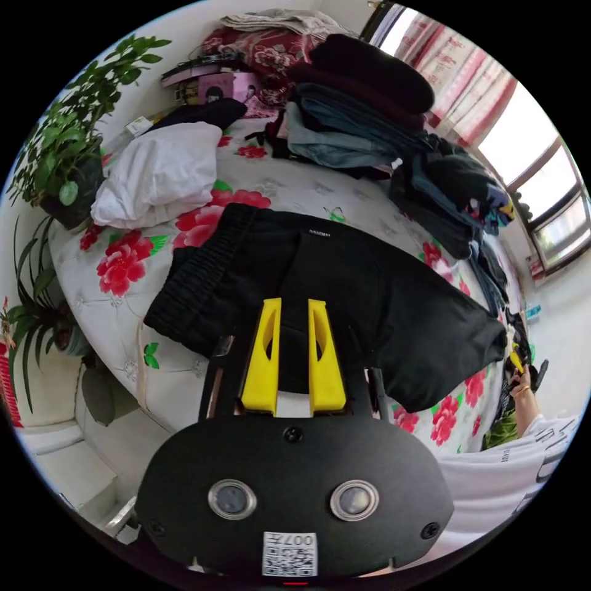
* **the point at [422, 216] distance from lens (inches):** 19
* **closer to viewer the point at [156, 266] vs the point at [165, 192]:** point at [165, 192]
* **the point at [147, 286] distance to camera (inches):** 10
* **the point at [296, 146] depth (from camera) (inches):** 15
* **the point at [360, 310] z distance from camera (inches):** 12
